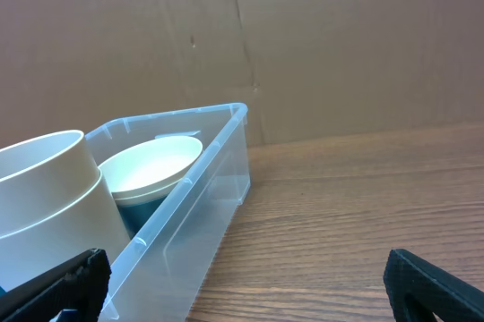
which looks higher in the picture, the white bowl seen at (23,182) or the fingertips In the picture, the white bowl seen at (23,182) appears higher than the fingertips.
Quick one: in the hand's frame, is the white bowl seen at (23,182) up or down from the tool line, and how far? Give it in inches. Move 1.1in down.
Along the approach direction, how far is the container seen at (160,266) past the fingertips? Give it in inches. 3.9in forward.
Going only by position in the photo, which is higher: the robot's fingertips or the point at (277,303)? In the photo, the robot's fingertips appear higher than the point at (277,303).
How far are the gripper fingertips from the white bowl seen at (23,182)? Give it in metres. Something like 0.190m.
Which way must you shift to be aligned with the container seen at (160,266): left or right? I'd say left.
